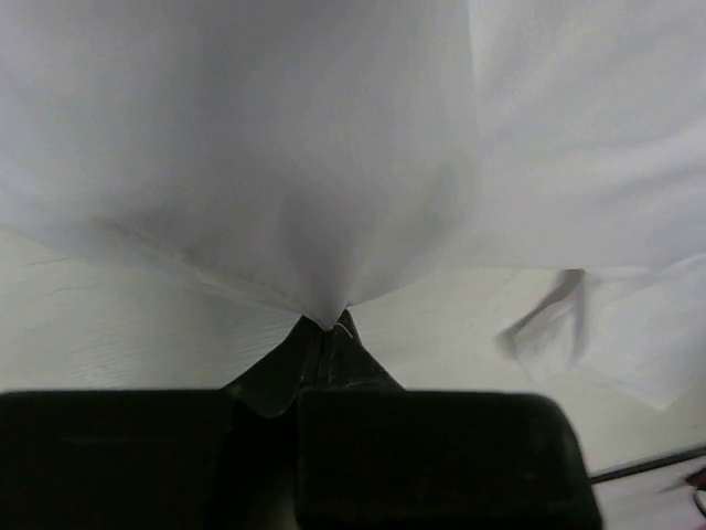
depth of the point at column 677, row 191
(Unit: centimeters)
14.7 cm

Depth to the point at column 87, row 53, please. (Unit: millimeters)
87 mm

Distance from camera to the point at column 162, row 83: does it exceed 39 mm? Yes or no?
Yes

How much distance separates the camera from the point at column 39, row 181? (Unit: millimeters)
101 mm

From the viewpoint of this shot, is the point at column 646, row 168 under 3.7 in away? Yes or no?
No

